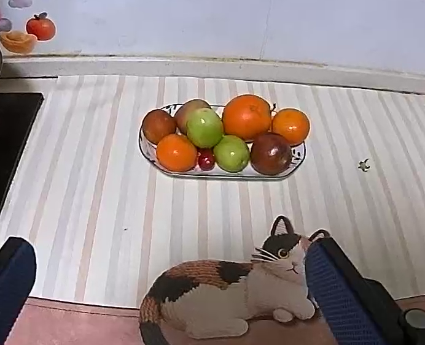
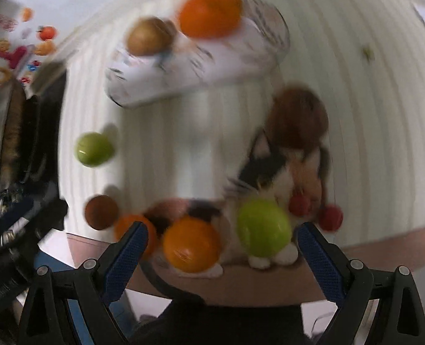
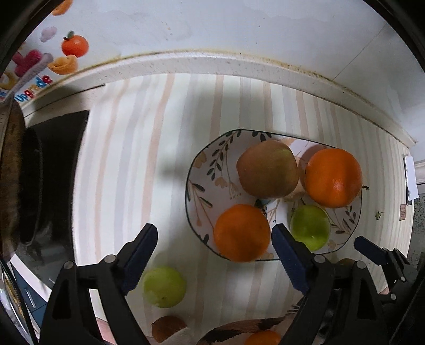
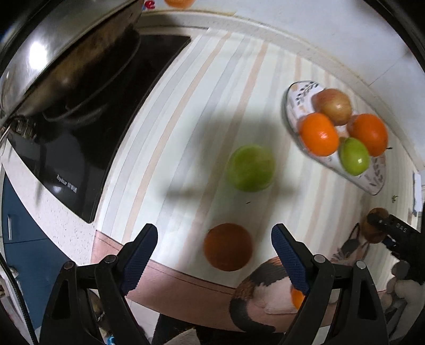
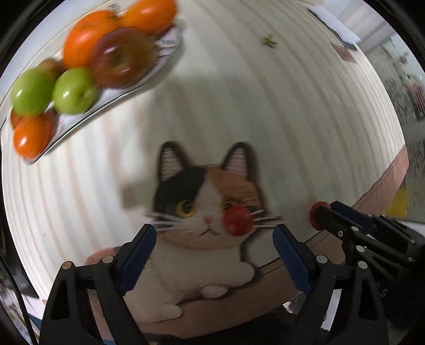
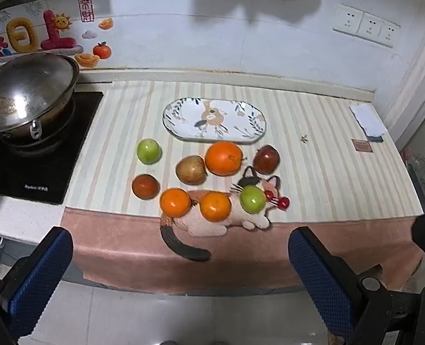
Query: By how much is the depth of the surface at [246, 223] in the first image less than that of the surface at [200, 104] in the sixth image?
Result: 174 mm.
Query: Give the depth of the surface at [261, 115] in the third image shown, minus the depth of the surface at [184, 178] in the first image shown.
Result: -375 mm.
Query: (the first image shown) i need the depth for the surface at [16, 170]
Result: Around 572 mm.
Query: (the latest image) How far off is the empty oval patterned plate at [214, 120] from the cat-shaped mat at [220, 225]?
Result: Around 306 mm.
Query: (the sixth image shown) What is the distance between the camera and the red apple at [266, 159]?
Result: Around 604 mm.
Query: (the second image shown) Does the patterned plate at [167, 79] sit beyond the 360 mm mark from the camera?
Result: No.
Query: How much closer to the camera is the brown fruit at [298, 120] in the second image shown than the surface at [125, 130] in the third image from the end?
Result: 63 mm.
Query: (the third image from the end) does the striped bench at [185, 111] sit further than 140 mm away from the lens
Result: Yes.
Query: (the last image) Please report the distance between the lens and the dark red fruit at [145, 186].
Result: Around 536 mm.
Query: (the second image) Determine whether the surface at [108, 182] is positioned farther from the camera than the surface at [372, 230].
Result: Yes.
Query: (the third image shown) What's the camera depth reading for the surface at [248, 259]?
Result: Around 153 mm.
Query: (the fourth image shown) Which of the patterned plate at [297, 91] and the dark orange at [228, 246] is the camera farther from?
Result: The patterned plate.
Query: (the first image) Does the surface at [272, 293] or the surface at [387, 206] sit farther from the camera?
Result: The surface at [387, 206].
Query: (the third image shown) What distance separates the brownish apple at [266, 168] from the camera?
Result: Around 152 mm.
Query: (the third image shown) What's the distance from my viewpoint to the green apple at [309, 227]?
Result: Around 155 mm.
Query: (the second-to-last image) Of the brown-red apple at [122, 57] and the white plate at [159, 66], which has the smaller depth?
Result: The brown-red apple.
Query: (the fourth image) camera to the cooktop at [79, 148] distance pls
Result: Around 204 mm.
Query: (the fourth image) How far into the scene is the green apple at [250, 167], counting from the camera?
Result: Around 156 mm.
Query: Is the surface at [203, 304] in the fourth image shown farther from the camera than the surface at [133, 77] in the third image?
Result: No.
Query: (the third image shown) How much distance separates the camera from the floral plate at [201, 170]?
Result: Around 193 mm.
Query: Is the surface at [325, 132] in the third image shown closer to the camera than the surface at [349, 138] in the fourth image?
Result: No.
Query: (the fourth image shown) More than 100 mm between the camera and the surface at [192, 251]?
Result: Yes.
